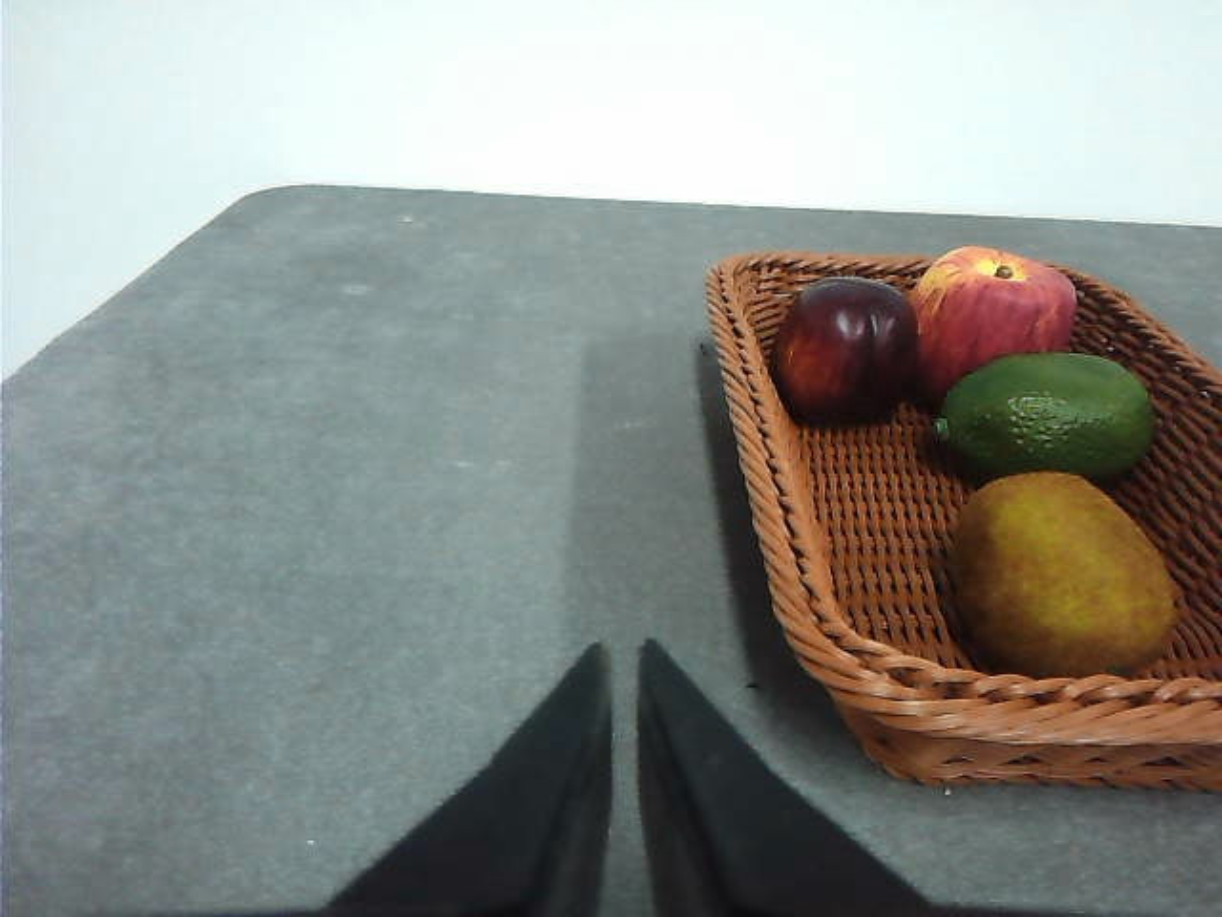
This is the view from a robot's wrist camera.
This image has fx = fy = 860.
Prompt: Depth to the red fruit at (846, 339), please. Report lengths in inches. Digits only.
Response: 14.4

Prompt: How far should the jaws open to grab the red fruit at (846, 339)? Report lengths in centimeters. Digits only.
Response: 6.0

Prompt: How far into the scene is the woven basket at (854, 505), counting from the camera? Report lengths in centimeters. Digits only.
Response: 34.4

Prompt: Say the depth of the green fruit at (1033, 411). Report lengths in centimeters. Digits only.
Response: 32.8

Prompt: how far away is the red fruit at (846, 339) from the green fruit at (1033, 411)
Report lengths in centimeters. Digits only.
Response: 7.8

